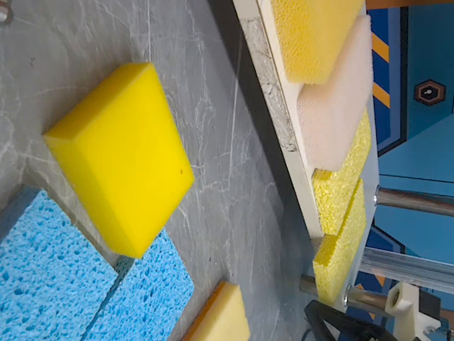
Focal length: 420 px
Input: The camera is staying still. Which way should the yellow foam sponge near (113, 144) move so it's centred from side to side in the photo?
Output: Right
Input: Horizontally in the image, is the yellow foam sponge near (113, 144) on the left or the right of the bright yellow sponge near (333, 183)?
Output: Left
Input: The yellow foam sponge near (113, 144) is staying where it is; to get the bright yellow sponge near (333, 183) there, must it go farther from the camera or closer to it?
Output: Closer
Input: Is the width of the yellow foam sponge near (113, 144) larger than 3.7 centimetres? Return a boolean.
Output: True
